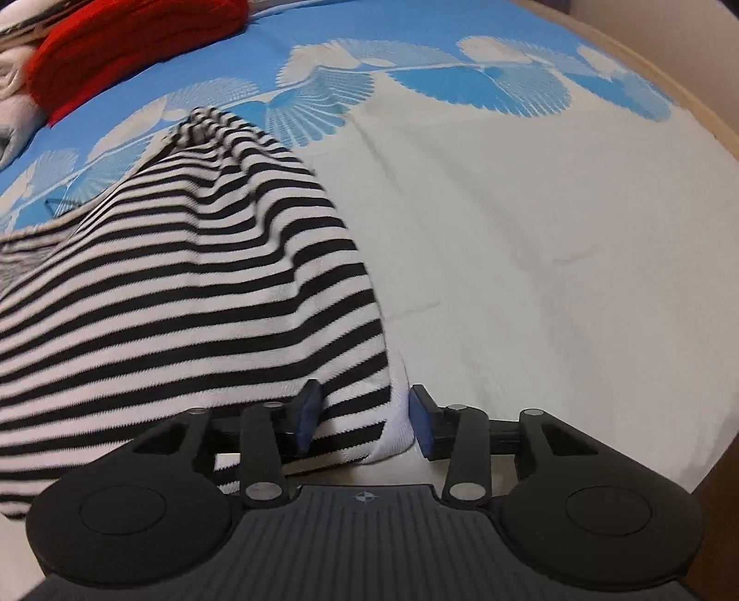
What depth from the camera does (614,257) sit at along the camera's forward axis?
212 mm

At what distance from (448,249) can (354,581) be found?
0.668 feet

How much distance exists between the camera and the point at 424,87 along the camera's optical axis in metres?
0.339

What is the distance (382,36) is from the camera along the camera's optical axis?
0.453m

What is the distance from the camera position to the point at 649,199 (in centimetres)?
24.7

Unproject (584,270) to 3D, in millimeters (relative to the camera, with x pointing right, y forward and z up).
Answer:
(152, 207, 29)

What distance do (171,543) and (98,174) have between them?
46.4cm

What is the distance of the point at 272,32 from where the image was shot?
52.0cm

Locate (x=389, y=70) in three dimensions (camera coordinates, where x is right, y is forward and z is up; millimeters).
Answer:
(29, 366, 310)

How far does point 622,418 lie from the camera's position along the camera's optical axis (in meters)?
0.157

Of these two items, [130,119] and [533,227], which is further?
[130,119]

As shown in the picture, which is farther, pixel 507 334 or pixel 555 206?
pixel 555 206

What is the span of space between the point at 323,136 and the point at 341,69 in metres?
0.180

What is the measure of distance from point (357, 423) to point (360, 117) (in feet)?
0.936

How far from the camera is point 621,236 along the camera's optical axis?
0.223 metres

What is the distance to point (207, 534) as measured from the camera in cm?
4.3

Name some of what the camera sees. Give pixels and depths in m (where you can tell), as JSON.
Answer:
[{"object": "striped garment", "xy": [194, 286]}, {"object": "red folded cloth", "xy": [134, 41]}, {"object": "bed cover", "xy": [531, 239], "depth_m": 0.221}]

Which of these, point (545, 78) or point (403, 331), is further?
point (545, 78)
